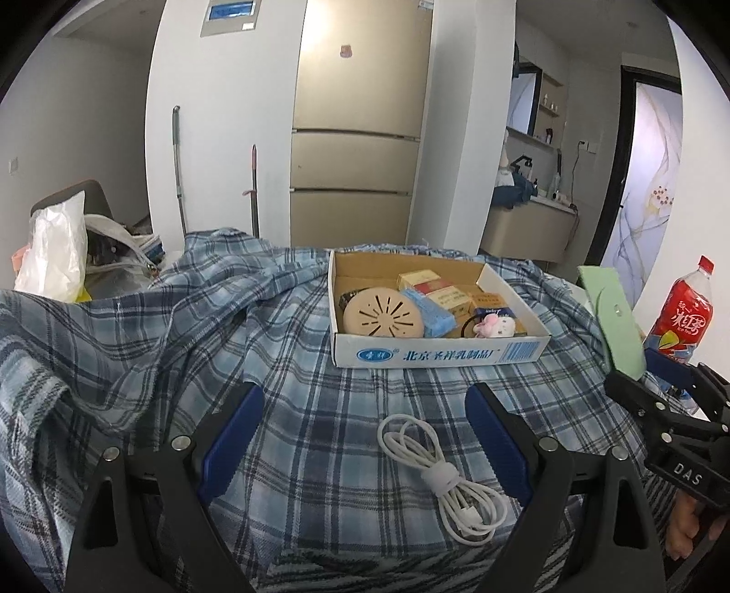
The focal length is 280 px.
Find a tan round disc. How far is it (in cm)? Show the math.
Location: (376, 311)
Endpoints: (345, 310), (420, 314)
Span in pixels = sqrt((420 - 345)^2 + (314 - 310)^2) = 75 px
Actual span: about 7.7 cm
Distance from the camera = focal length * actual span / span in pixels = 280 * 7.7 / 75 = 28.7 cm
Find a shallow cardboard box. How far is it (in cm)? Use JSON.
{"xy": [351, 270], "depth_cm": 39.3}
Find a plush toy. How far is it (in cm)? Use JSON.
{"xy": [495, 326], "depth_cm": 27.7}
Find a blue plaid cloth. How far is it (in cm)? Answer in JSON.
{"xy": [315, 511], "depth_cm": 14.2}
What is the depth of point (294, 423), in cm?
19.8
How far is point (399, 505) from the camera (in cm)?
15.0
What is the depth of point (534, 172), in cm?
168.0
